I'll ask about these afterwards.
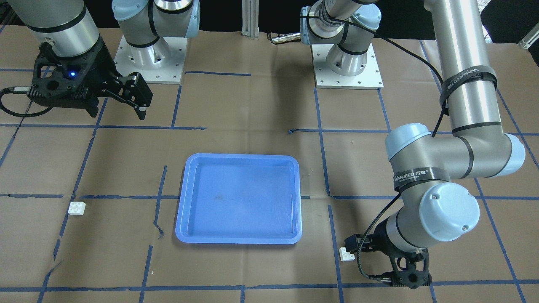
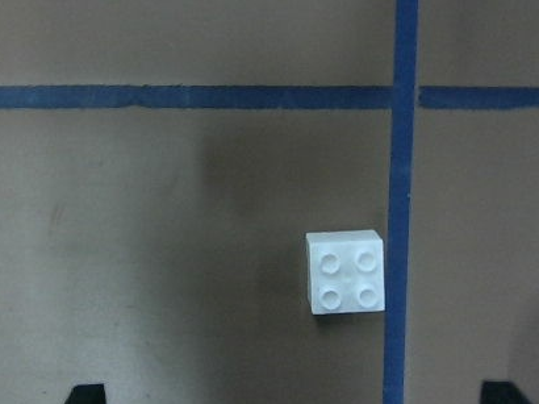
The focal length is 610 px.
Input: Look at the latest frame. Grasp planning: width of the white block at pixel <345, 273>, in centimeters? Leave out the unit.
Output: 3.0
